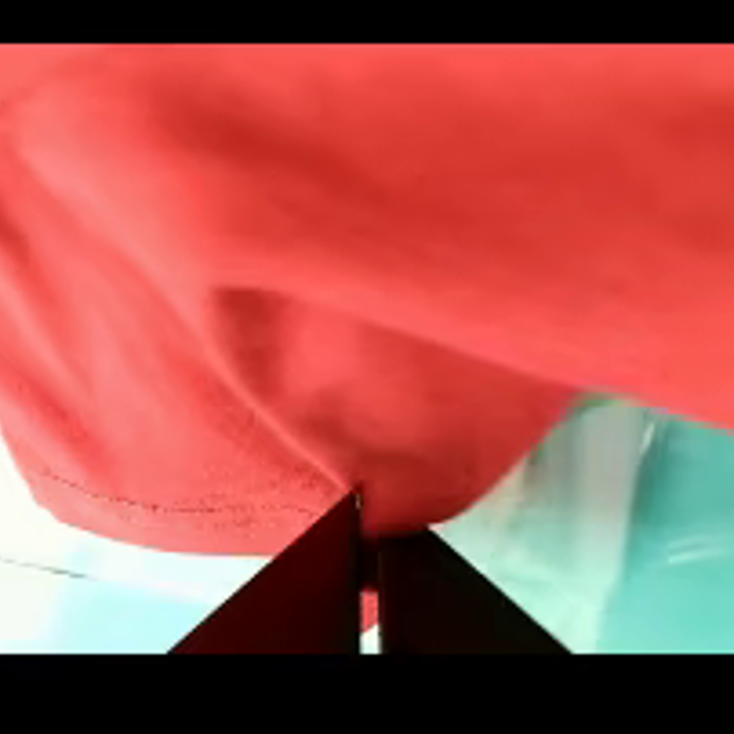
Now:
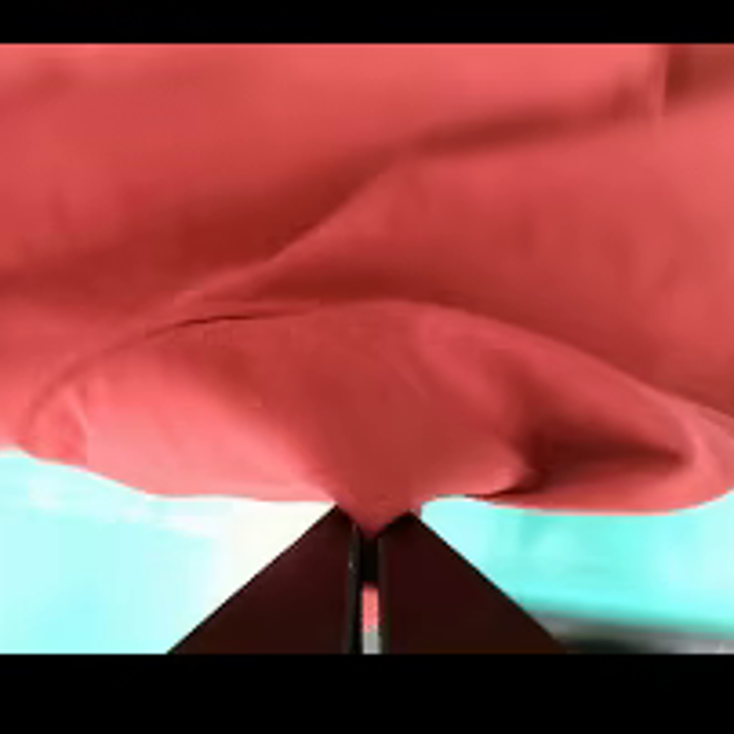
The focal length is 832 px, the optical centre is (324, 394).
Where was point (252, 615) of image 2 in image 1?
on the gripper
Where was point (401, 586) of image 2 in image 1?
on the gripper
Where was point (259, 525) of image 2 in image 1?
[157, 572]
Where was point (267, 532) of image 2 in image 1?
[170, 582]
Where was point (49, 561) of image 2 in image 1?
out of view
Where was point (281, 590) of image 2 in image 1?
on the gripper
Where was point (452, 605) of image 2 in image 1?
on the gripper
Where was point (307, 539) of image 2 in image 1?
on the gripper
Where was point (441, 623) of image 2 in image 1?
on the gripper
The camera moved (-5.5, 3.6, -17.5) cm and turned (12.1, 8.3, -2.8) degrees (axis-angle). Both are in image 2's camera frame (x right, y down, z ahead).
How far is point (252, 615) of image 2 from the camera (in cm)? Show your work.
Match in image 1: it moves with the camera, so can't triangulate
Depth ≈ 11.2 cm
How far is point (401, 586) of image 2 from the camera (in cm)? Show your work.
Match in image 1: it moves with the camera, so can't triangulate
Depth ≈ 12.3 cm
